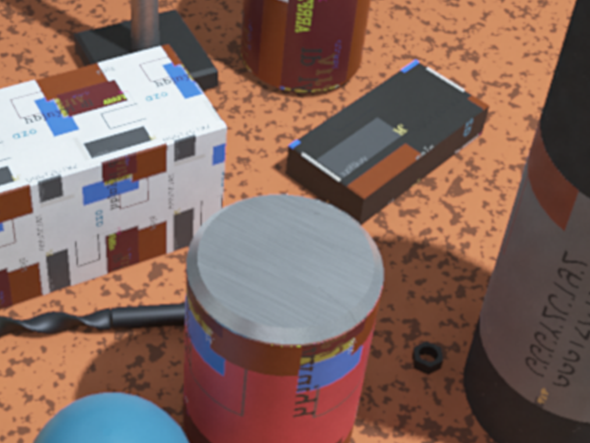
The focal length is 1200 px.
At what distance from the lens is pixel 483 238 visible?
0.61 meters

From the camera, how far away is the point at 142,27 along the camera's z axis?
0.65 meters

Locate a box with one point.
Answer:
[74, 174]

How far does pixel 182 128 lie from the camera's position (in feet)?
1.77

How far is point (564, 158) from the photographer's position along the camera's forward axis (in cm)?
41.9

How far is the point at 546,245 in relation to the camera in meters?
0.45

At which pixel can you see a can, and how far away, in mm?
[277,339], 423 mm

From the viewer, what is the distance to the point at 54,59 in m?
0.68

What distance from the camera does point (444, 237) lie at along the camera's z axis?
61.1cm

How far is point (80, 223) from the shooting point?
1.776ft
